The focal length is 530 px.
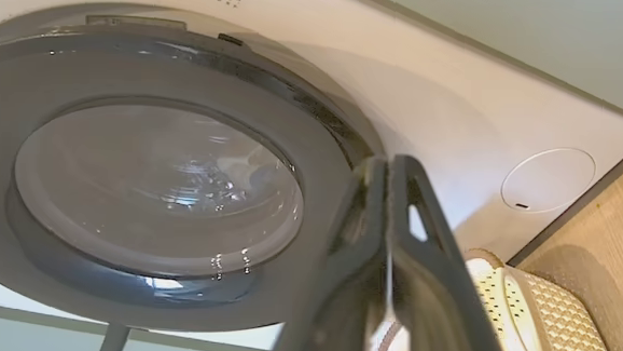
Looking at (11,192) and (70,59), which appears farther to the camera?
(11,192)

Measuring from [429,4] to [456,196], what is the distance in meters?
0.261

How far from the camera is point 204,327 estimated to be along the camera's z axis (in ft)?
2.437

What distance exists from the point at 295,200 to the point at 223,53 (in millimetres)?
226

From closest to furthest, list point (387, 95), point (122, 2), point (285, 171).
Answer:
point (122, 2) < point (387, 95) < point (285, 171)

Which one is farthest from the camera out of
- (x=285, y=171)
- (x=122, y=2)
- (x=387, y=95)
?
(x=285, y=171)

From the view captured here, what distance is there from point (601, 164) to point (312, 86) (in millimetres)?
357

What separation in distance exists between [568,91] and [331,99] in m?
0.235

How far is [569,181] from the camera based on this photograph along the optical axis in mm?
591

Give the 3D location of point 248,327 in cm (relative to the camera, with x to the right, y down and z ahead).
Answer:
(-8.2, 20.1, 75.7)

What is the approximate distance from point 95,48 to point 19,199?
28.4 centimetres

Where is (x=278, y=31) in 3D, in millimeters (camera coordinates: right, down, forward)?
(-29, -121, 443)

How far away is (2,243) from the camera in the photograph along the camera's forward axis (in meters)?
0.645

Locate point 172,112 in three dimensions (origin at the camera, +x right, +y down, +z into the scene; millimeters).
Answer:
(-129, -60, 515)

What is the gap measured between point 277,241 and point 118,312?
0.721ft

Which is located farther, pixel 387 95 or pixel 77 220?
pixel 77 220

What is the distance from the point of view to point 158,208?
66.1cm

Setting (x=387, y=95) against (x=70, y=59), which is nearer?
(x=70, y=59)

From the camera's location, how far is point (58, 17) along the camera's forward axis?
0.430 metres

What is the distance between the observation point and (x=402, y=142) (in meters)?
0.541

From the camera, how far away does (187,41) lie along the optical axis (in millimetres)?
403

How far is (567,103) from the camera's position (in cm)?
49.7

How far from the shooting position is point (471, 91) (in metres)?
0.487
